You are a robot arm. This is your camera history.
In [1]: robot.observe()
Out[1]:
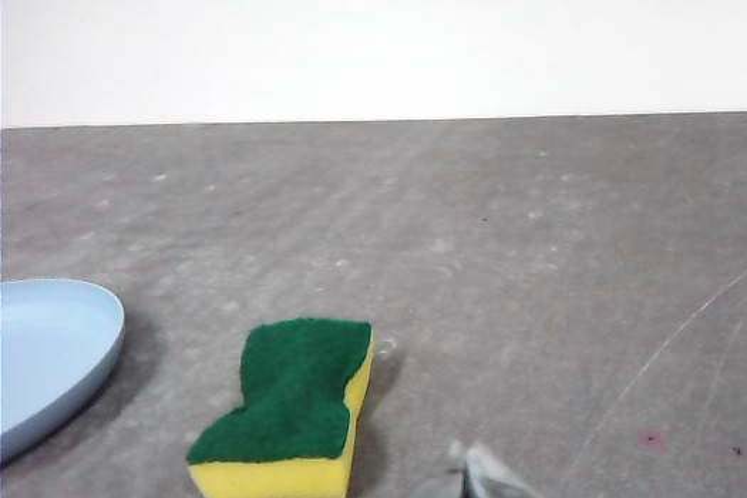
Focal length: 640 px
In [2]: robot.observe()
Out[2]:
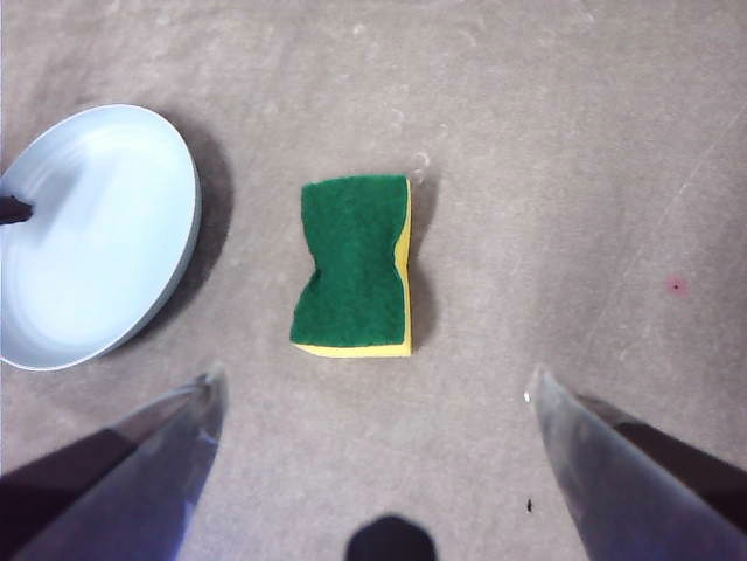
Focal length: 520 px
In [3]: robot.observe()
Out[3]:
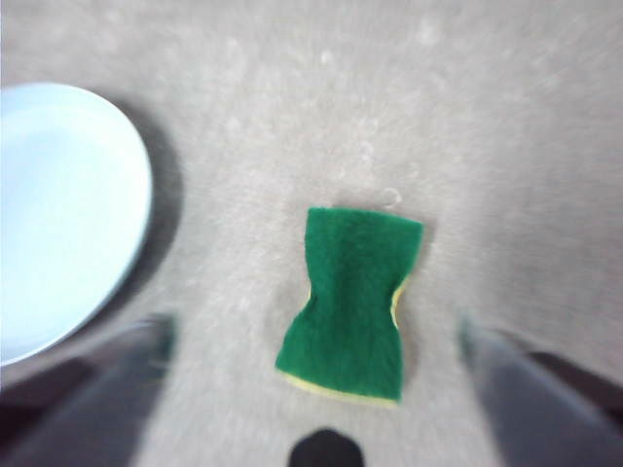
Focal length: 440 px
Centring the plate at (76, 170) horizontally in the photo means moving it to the right.
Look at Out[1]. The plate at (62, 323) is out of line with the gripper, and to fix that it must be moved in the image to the right.
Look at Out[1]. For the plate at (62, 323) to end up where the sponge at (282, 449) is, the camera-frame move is 189 mm to the right, 56 mm down and 154 mm back.
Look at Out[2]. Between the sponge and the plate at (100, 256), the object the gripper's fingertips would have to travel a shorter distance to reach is the sponge.
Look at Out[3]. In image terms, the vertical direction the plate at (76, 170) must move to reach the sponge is down.
